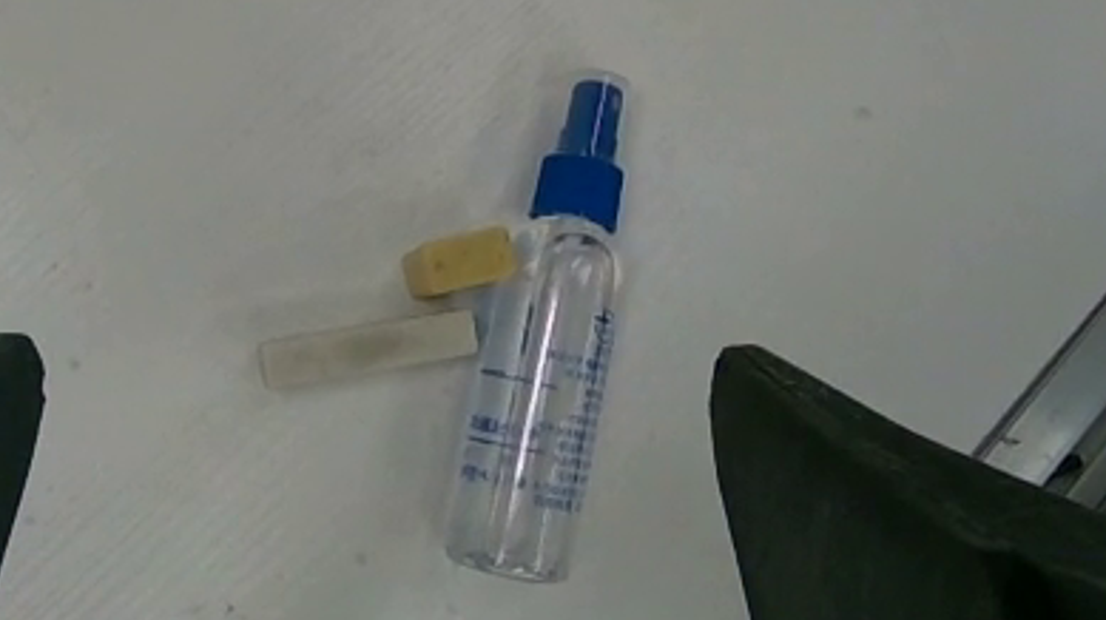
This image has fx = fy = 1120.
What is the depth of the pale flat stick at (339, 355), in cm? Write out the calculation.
Real size ≈ 5.4 cm
Opposite edges: (259, 369), (473, 333)
Apparent size = √((473 − 259)² + (369 − 333)²) = 217 px
Depth = focal length × real size ÷ apparent size = 1120 × 5.4 ÷ 217 = 27.9 cm
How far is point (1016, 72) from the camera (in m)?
0.337
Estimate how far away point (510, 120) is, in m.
0.308
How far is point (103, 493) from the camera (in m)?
0.279
